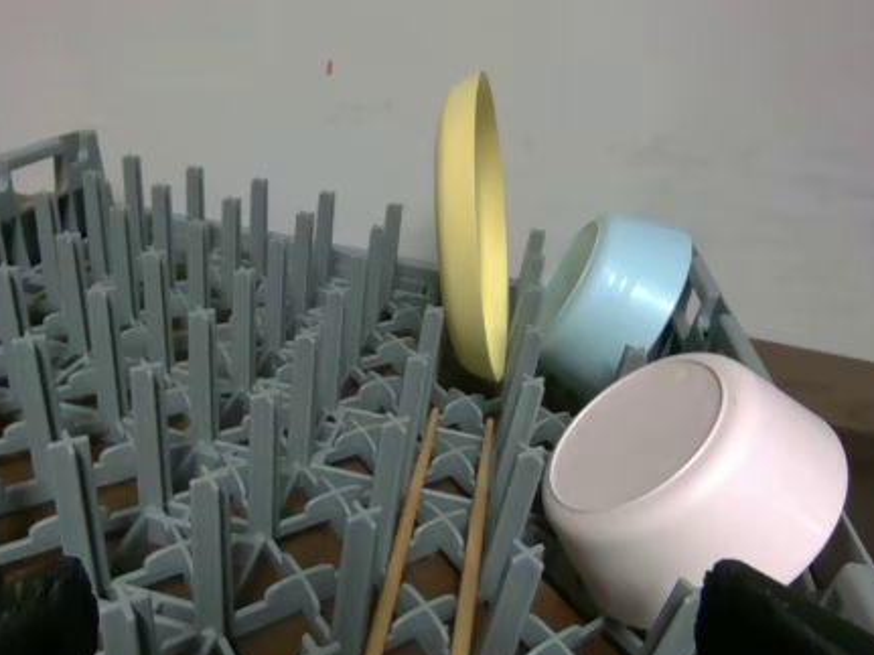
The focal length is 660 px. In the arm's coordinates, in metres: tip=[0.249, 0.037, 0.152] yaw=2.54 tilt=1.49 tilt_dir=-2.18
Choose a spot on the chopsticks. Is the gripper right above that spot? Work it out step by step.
Chopsticks: at (469, 548)
Going straight down, the gripper lands: below the picture
Error right in the picture ≈ 0.055 m
Error up in the picture ≈ 0.149 m
Picture right, in the arm's axes = (cos(yaw), sin(yaw)) = (cos(2.54), sin(2.54)) = (-0.824, 0.566)
Picture up, in the arm's axes = (-sin(yaw), cos(yaw)) = (-0.566, -0.824)
Move = error right × picture right + error up × picture up = 0.055 × (-0.824, 0.566) + 0.149 × (-0.566, -0.824) = (-0.130, -0.092) m
Goal = tip + move = (0.249, 0.037) + (-0.130, -0.092) = (0.119, -0.055) m
Distance to move = √((-0.130)² + (-0.092)²) = 0.159 m
Lined up (within 0.02 m)? 0.159 ≥ 0.02, so no
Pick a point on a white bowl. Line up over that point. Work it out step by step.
White bowl: at (698, 487)
Going straight down, the gripper lands: below the picture
Error right in the picture ≈ 0.113 m
Error up in the picture ≈ 0.106 m
Picture right, in the arm's axes = (cos(yaw), sin(yaw)) = (cos(2.54), sin(2.54)) = (-0.824, 0.566)
Picture up, in the arm's axes = (-sin(yaw), cos(yaw)) = (-0.566, -0.824)
Move = error right × picture right + error up × picture up = 0.113 × (-0.824, 0.566) + 0.106 × (-0.566, -0.824) = (-0.153, -0.023) m
Goal = tip + move = (0.249, 0.037) + (-0.153, -0.023) = (0.096, 0.014) m
Distance to move = √((-0.153)² + (-0.023)²) = 0.155 m
Lined up already (within 0.02 m)? 0.155 ≥ 0.02, so no
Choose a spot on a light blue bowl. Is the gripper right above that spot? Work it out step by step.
Light blue bowl: at (617, 305)
Going straight down, the gripper lands: below the picture
Error right in the picture ≈ 0.132 m
Error up in the picture ≈ 0.259 m
Picture right, in the arm's axes = (cos(yaw), sin(yaw)) = (cos(2.54), sin(2.54)) = (-0.824, 0.566)
Picture up, in the arm's axes = (-sin(yaw), cos(yaw)) = (-0.566, -0.824)
Move = error right × picture right + error up × picture up = 0.132 × (-0.824, 0.566) + 0.259 × (-0.566, -0.824) = (-0.255, -0.139) m
Goal = tip + move = (0.249, 0.037) + (-0.255, -0.139) = (-0.006, -0.102) m
Distance to move = √((-0.255)² + (-0.139)²) = 0.290 m
Lined up (within 0.02 m)? 0.290 ≥ 0.02, so no
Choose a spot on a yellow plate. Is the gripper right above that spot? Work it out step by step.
Yellow plate: at (469, 226)
Going straight down, the gripper lands: below the picture
Error right in the picture ≈ 0.042 m
Error up in the picture ≈ 0.247 m
Picture right, in the arm's axes = (cos(yaw), sin(yaw)) = (cos(2.54), sin(2.54)) = (-0.824, 0.566)
Picture up, in the arm's axes = (-sin(yaw), cos(yaw)) = (-0.566, -0.824)
Move = error right × picture right + error up × picture up = 0.042 × (-0.824, 0.566) + 0.247 × (-0.566, -0.824) = (-0.174, -0.180) m
Goal = tip + move = (0.249, 0.037) + (-0.174, -0.180) = (0.075, -0.143) m
Distance to move = √((-0.174)² + (-0.180)²) = 0.250 m
Lined up (within 0.02 m)? 0.250 ≥ 0.02, so no
